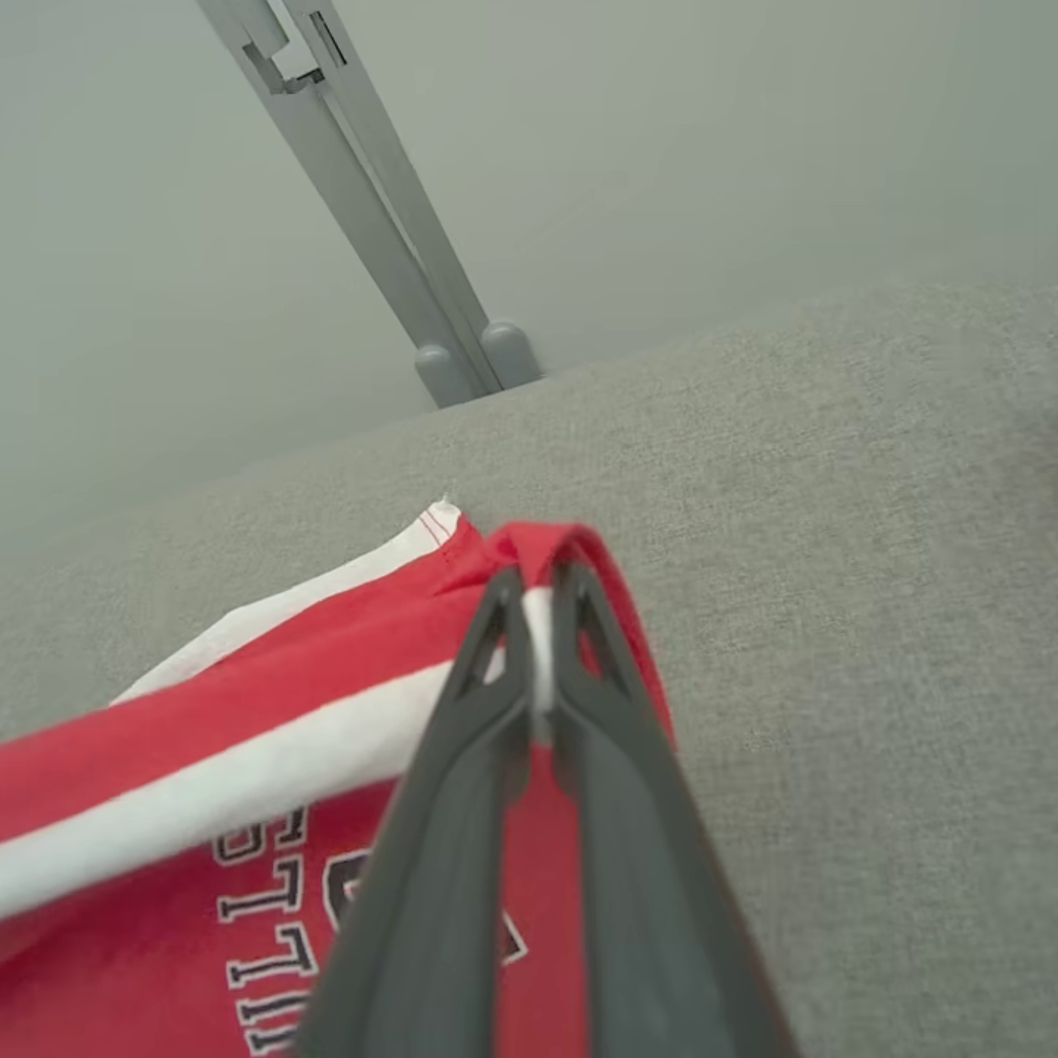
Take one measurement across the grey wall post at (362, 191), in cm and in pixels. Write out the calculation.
Physical span ≈ 7.6 cm
Opposite edges: (329, 212), (410, 164)
Span in pixels = sqrt((410 - 329)^2 + (212 - 164)^2) = 94 px
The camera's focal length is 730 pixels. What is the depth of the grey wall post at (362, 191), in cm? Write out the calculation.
Depth = focal length * physical span / span in pixels = 730 * 7.6 / 94 = 59.0 cm
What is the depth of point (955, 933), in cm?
16.0
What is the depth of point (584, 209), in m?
0.564
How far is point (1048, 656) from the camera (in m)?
0.189
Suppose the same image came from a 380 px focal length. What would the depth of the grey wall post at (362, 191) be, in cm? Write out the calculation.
Depth = focal length * physical span / span in pixels = 380 * 7.6 / 94 = 30.7 cm
